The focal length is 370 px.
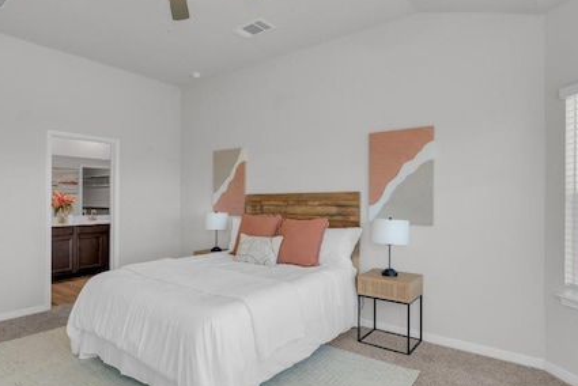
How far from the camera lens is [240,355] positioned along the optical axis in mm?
2161

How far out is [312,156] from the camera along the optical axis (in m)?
4.32

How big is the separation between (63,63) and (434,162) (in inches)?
172

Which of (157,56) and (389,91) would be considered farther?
(157,56)

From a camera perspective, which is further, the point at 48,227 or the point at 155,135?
the point at 155,135

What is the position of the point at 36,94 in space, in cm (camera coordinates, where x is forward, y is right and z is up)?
(410, -295, 115)

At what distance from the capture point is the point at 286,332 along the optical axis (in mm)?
2571

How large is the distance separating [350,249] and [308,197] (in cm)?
84

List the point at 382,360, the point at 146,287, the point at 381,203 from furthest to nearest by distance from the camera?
1. the point at 381,203
2. the point at 382,360
3. the point at 146,287

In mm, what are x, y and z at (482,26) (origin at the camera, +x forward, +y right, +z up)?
(3304, 1652, 1438)

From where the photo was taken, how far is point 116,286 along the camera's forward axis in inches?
106

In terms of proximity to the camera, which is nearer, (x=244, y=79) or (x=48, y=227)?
(x=48, y=227)

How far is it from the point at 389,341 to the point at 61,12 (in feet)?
14.4

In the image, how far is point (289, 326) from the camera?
2.61 meters

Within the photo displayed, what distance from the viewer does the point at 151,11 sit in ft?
11.1

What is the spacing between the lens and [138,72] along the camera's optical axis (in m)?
5.08

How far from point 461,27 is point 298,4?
147 centimetres

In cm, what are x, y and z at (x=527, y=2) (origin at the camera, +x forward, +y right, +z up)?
(295, 181, 146)

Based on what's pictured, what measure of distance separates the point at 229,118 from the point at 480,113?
3.14 meters

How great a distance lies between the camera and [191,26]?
3718 mm

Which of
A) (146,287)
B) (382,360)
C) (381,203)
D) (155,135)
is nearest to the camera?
(146,287)

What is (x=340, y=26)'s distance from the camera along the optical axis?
3.83 metres

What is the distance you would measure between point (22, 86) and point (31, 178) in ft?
3.44
